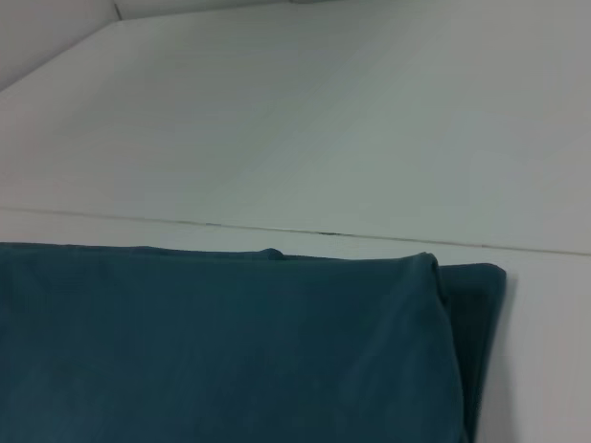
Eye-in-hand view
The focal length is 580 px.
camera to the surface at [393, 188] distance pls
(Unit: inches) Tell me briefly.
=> Relative to the camera, the surface at [393, 188] sits at a depth of 18.7 in.
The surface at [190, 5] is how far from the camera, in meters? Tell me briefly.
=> The range from the camera to the surface at [190, 5] is 1.060 m.
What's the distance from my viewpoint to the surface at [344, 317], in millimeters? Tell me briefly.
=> The depth of the surface at [344, 317] is 368 mm.
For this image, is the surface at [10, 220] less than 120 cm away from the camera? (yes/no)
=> yes
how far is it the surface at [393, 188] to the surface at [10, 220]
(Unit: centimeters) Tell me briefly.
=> The real-world distance between the surface at [393, 188] and the surface at [10, 220] is approximately 38.6 cm.
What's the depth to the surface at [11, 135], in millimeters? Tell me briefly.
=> The range from the camera to the surface at [11, 135] is 789 mm.
